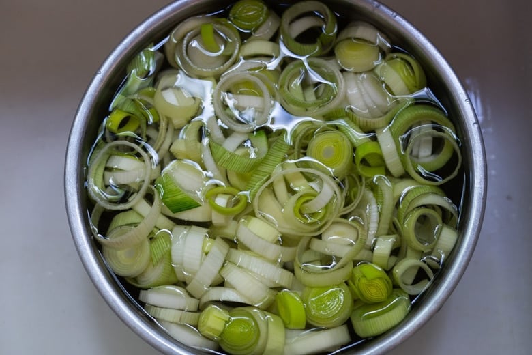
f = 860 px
A gripper closing on the submerged leek slice at (440, 140) needs an opening of about 1.7 in.
Lengthwise, the white leek slice at (261, 267) comes in at around 1.4 in.
End to end, the green leek slice at (380, 315) spans about 1.2 in.
